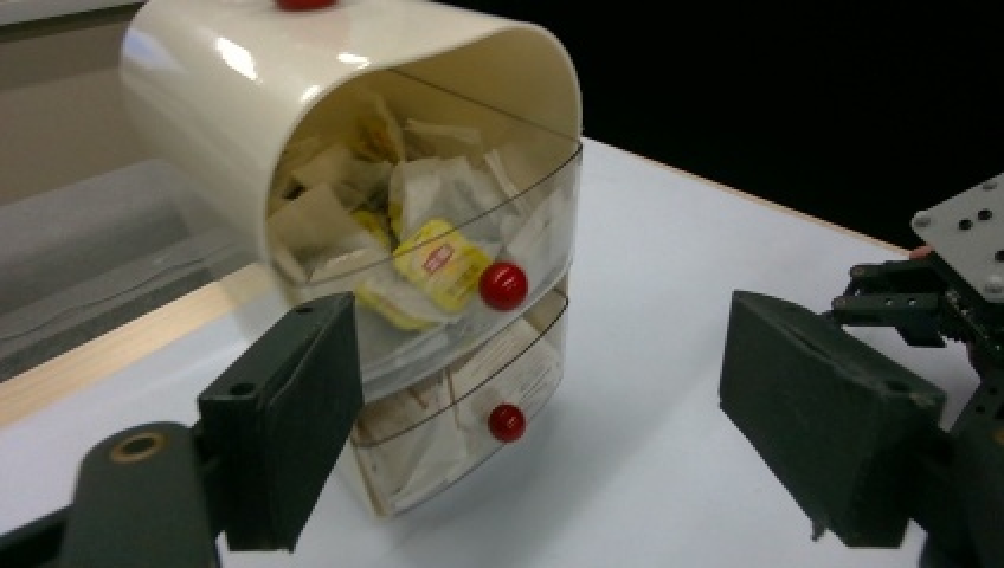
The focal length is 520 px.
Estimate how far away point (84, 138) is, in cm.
120.0
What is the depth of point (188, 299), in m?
0.409
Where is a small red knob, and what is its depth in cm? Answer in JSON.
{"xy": [503, 285], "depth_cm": 17.3}
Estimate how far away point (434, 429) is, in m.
0.216
